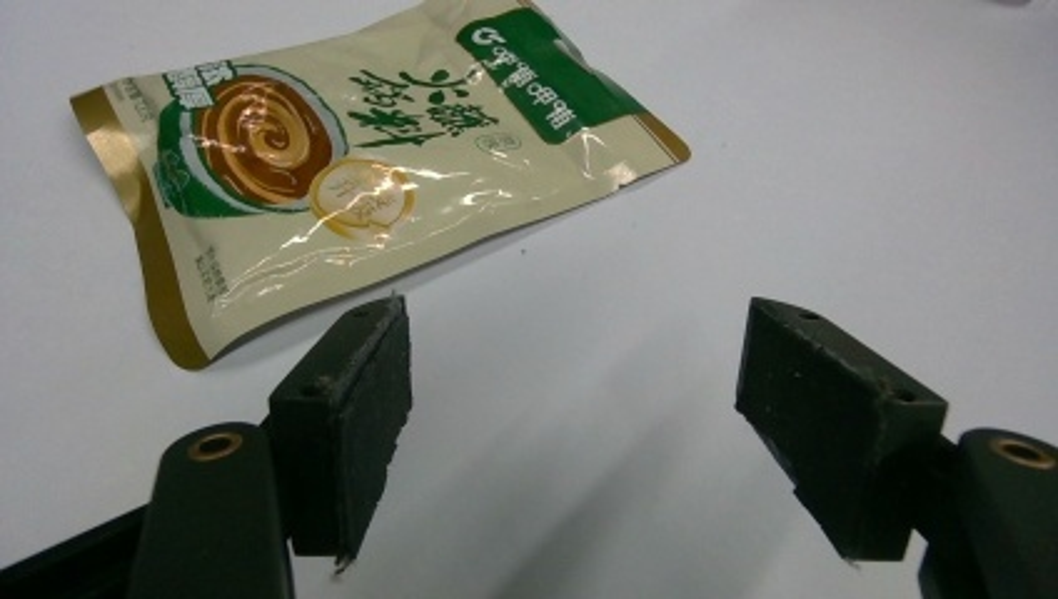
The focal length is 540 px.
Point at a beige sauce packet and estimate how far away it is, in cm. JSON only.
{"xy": [363, 150], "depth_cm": 16.9}
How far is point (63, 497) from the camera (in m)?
0.119
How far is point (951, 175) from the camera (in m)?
0.209
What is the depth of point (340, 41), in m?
0.211
